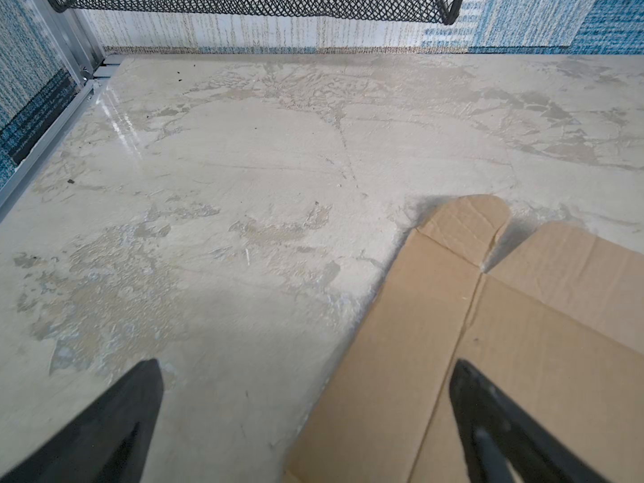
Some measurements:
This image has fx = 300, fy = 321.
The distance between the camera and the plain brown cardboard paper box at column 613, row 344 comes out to 0.166 m.
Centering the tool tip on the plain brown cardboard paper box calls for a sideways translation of 0.174 m to the right.
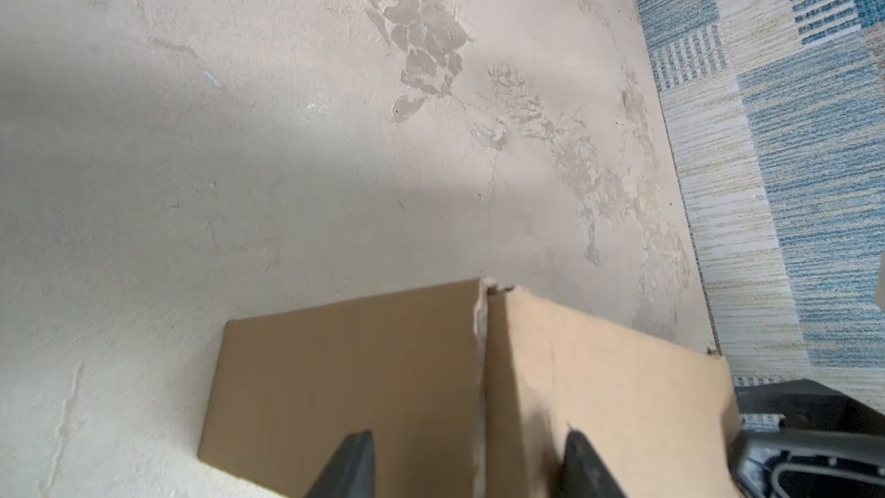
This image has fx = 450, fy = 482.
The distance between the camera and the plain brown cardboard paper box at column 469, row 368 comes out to 0.093 m.
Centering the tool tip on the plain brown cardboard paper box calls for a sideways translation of 0.002 m to the right.
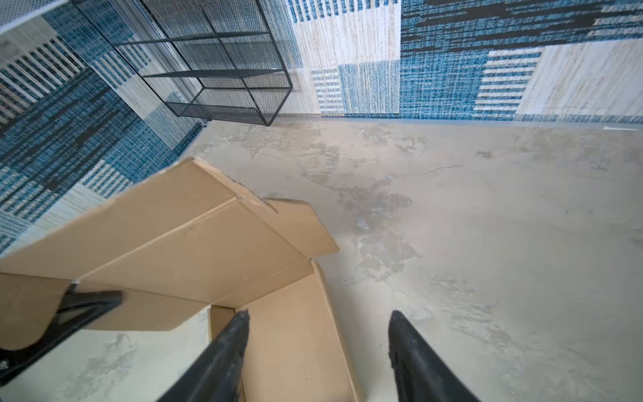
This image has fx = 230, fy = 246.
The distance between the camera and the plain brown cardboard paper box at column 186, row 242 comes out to 0.186 m.
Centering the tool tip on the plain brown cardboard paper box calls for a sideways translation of 0.106 m to the left.
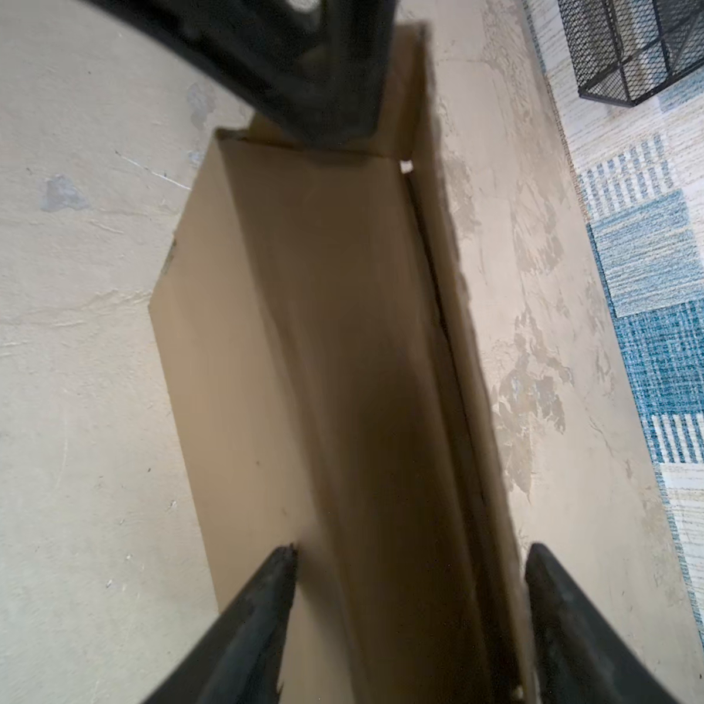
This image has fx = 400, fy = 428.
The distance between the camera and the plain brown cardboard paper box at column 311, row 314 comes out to 0.090 m.
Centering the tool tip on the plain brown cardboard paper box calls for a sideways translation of 0.021 m to the left.
